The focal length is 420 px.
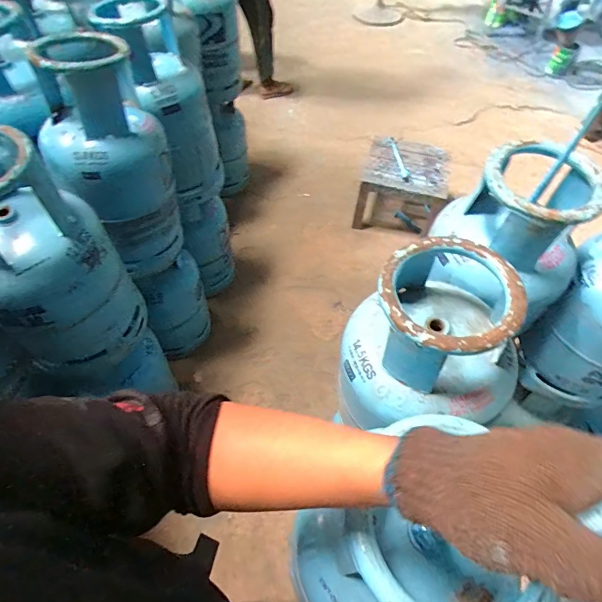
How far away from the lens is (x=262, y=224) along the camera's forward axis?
6.918 ft

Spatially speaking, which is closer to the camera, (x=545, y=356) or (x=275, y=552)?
(x=545, y=356)

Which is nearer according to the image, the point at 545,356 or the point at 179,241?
the point at 545,356

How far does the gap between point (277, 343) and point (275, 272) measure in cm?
38.9

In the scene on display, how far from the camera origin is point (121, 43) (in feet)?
2.95

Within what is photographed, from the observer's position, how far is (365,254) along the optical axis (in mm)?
2022

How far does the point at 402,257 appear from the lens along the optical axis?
646mm

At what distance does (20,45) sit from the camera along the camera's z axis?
1033 millimetres

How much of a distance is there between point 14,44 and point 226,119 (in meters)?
1.03

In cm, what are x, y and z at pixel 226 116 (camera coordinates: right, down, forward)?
(-35.8, -88.7, 200.5)

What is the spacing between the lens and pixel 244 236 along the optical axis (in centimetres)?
205.4

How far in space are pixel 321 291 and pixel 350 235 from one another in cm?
34.6

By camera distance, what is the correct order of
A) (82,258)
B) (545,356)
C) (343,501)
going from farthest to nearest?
1. (545,356)
2. (82,258)
3. (343,501)

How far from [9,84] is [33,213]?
46.9cm

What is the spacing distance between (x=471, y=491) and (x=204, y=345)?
1.61 metres

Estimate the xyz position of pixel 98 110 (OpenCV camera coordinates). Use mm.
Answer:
(-477, -448, 980)

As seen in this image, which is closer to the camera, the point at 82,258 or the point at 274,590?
the point at 82,258

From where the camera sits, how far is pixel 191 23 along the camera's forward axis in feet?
4.91

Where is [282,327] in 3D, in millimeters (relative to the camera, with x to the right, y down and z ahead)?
(-80, 117, 1827)

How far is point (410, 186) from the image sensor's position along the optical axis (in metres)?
1.93

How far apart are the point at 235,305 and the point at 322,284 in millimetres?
425

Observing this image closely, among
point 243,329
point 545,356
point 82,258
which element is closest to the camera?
point 82,258

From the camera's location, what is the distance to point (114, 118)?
1.01m
